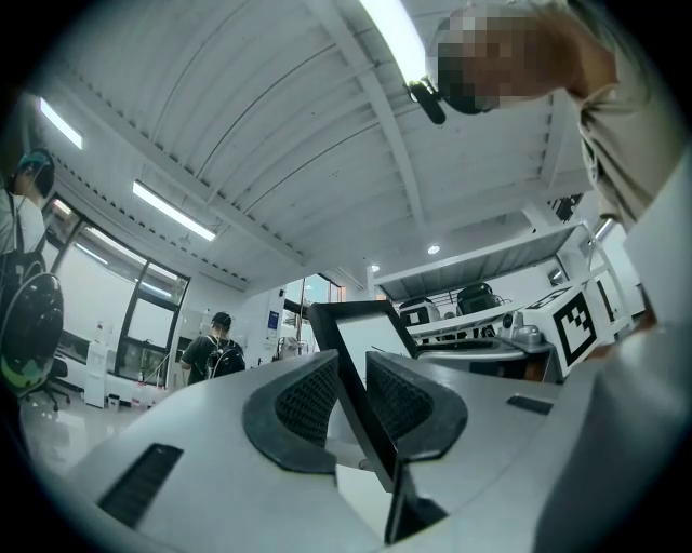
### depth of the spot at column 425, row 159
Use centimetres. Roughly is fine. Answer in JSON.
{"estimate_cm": 141}

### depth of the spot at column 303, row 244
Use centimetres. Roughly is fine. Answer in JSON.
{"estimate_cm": 255}

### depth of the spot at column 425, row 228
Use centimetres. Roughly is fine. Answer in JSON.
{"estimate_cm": 198}

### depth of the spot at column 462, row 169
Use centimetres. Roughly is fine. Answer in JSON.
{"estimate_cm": 145}

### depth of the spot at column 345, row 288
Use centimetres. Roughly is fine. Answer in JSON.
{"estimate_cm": 805}

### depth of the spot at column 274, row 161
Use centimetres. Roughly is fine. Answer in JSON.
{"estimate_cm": 137}

